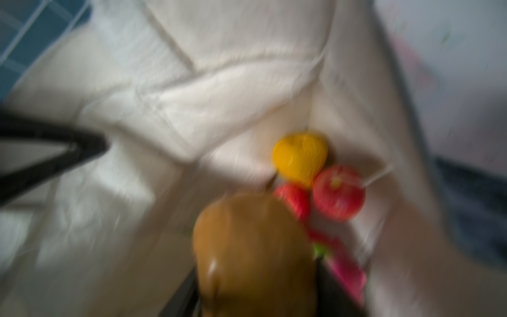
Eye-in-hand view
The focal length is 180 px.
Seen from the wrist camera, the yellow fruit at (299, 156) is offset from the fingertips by five centimetres to the right.
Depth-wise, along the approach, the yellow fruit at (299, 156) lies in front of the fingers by fourteen centimetres.
